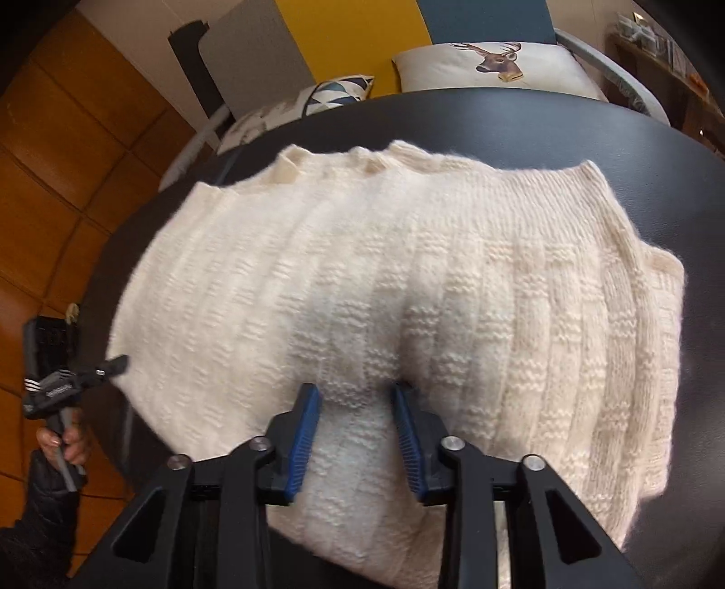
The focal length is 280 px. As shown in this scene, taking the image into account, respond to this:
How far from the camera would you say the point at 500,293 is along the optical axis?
112mm

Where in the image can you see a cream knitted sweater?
[385, 295]

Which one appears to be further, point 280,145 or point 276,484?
point 280,145

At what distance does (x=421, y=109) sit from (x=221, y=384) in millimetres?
337

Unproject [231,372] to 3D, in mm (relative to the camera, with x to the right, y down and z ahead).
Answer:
(-73, 35, 150)

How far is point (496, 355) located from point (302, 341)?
9.4 cm

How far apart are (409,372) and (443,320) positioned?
0.027 meters

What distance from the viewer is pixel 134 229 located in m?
0.554

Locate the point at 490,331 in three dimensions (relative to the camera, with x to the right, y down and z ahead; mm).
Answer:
(56, 8, 107)

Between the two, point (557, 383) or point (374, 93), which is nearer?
point (557, 383)

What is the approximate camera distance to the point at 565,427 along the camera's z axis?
0.083 m

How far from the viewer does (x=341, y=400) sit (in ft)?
0.427

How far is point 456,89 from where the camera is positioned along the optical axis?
25.4 cm

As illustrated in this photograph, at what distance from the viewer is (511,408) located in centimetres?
9.3

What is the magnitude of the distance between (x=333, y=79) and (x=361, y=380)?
869 mm

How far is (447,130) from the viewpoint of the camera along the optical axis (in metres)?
0.223

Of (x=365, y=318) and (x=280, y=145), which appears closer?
(x=365, y=318)

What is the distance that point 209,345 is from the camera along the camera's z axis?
16.1 cm
